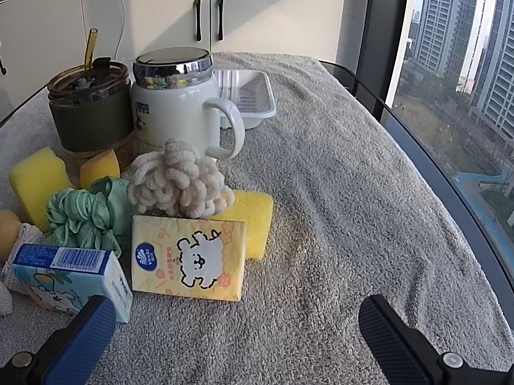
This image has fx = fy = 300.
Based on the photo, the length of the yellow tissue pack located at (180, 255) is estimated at 0.073m.
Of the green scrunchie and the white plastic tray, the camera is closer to the green scrunchie.
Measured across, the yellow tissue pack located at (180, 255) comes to 0.050m.
